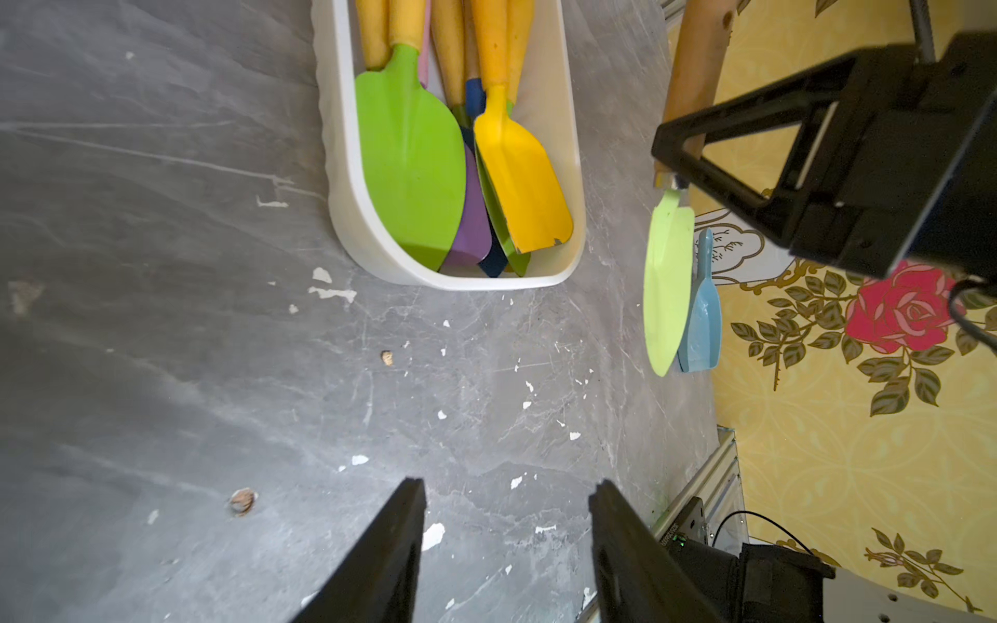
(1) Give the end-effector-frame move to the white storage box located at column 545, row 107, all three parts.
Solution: Right 3.5 cm, then up 9.3 cm, then forward 23.4 cm
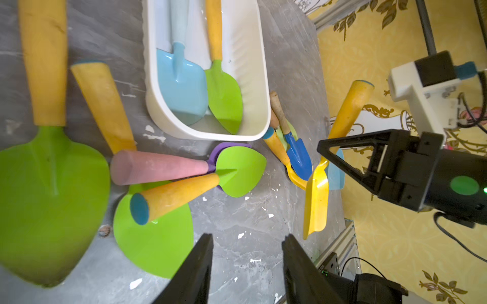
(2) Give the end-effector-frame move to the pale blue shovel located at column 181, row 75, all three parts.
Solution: Left 8.2 cm, then up 6.7 cm, then forward 18.0 cm
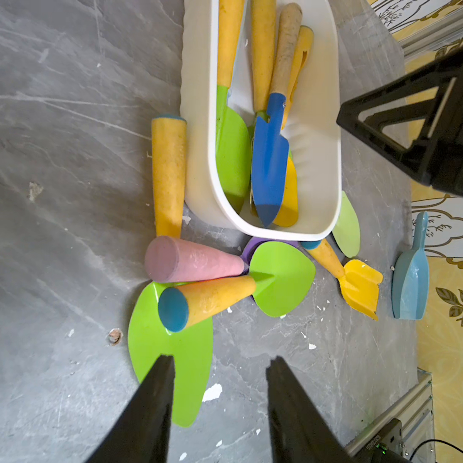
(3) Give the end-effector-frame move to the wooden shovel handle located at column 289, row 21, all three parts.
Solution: Right 7.8 cm, then up 14.3 cm, then forward 26.1 cm
